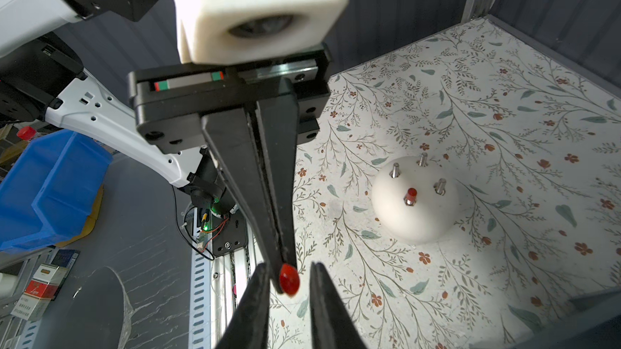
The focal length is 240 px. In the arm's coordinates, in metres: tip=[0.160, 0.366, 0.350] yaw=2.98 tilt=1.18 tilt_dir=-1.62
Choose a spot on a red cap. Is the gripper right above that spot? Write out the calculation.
Red cap: at (289, 278)
Going straight down, the gripper lands at: (350, 336)
Offset right in the picture ≈ -0.005 m
Offset up in the picture ≈ 0.001 m
Picture right, in the arm's axes = (cos(yaw), sin(yaw)) = (cos(2.98), sin(2.98)) = (-0.987, 0.161)
Picture up, in the arm's axes = (-sin(yaw), cos(yaw)) = (-0.161, -0.987)
Move = offset right × picture right + offset up × picture up = -0.005 × (-0.987, 0.161) + 0.001 × (-0.161, -0.987) = (0.005, -0.002) m
Target = tip + move = (0.160, 0.366) + (0.005, -0.002) = (0.165, 0.364) m
Distance to move = √(0.005² + (-0.002)²) = 0.005 m
Lined up (within 0.02 m)? 0.005 < 0.02, so yes
